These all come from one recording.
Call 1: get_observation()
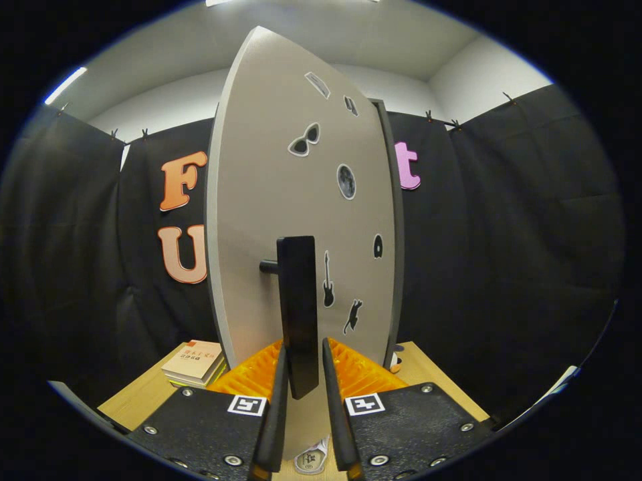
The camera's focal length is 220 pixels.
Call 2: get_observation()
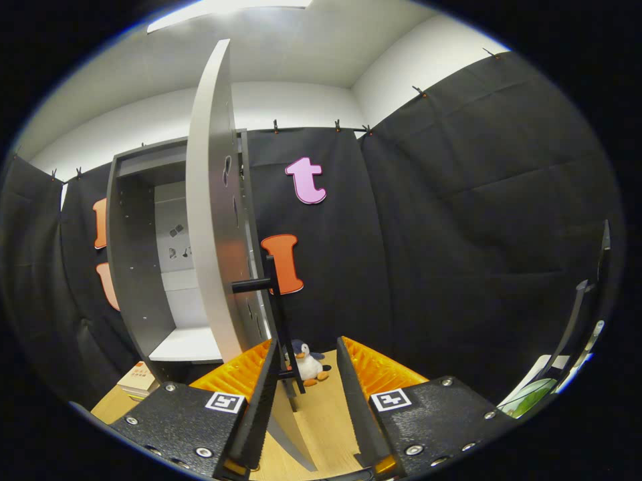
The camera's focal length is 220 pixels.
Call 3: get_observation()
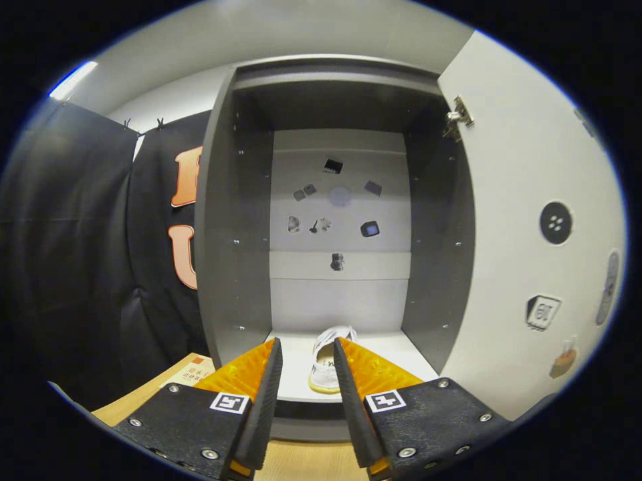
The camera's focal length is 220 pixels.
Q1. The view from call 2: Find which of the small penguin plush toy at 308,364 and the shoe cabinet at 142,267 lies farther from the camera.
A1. the small penguin plush toy

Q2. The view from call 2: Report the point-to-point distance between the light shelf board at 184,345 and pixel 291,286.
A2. 622 mm

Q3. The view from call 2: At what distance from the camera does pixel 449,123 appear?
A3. 686 mm

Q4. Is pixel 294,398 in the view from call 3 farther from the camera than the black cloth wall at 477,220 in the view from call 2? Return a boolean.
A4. false

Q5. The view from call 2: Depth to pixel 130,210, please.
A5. 458 mm

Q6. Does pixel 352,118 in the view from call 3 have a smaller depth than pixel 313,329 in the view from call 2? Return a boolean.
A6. true

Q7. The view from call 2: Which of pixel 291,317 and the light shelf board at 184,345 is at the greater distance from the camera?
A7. pixel 291,317

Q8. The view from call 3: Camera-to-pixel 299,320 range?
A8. 509 mm

